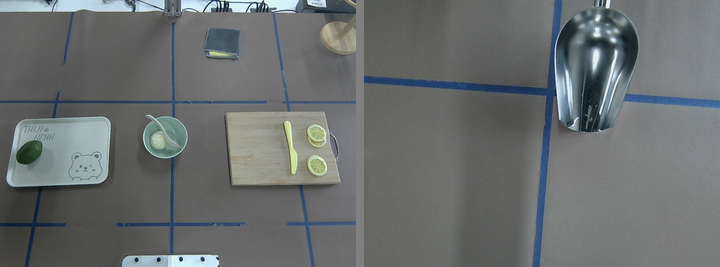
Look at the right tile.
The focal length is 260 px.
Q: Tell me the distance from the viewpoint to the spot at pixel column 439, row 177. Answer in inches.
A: 14.2 in
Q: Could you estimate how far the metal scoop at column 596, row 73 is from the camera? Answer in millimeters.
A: 312 mm
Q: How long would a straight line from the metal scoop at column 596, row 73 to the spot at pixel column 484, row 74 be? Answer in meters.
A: 0.151 m
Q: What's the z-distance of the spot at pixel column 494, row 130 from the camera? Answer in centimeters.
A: 35.4 cm
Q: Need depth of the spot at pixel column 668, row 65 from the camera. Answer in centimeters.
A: 33.4 cm
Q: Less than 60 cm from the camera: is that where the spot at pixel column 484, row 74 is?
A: yes
